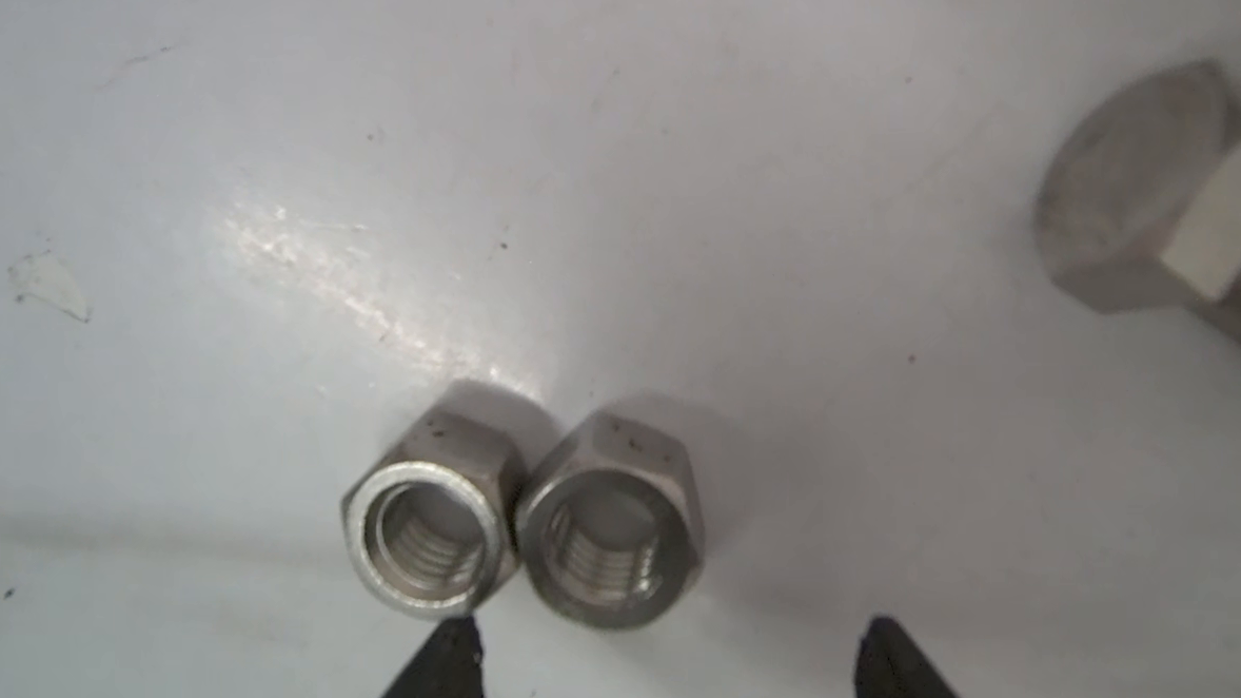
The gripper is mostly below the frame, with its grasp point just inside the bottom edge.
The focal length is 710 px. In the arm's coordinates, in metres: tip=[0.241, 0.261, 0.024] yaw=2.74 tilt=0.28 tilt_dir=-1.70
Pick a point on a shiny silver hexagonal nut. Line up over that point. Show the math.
Shiny silver hexagonal nut: pixel (607, 519)
Spot straight below the gripper: (680, 603)
Error right in the image ~ -0.011 m
Error up in the image ~ 0.016 m
Image right, in the arm's axes = (cos(yaw), sin(yaw)) = (cos(2.74), sin(2.74)) = (-0.920, 0.391)
Image up, in the arm's axes = (-sin(yaw), cos(yaw)) = (-0.391, -0.920)
Move = error right * image right + error up * image up = -0.011 * (-0.920, 0.391) + 0.016 * (-0.391, -0.920) = (0.004, -0.019) m
Target = tip + move = (0.241, 0.261) + (0.004, -0.019) = (0.245, 0.242) m
Length of the move = sqrt(0.004**2 + (-0.019)**2) = 0.019 m
Lined up before moving (within 0.02 m)? 0.019 < 0.02, so yes
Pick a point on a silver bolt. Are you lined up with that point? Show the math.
Silver bolt: pixel (1176, 216)
Spot straight below the gripper: (680, 603)
Error right in the image ~ 0.049 m
Error up in the image ~ 0.060 m
Image right, in the arm's axes = (cos(yaw), sin(yaw)) = (cos(2.74), sin(2.74)) = (-0.920, 0.391)
Image up, in the arm's axes = (-sin(yaw), cos(yaw)) = (-0.391, -0.920)
Move = error right * image right + error up * image up = 0.049 * (-0.920, 0.391) + 0.060 * (-0.391, -0.920) = (-0.069, -0.036) m
Target = tip + move = (0.241, 0.261) + (-0.069, -0.036) = (0.172, 0.225) m
Length of the move = sqrt((-0.069)**2 + (-0.036)**2) = 0.078 m
Lined up (within 0.02 m)? 0.078 >= 0.02, so no
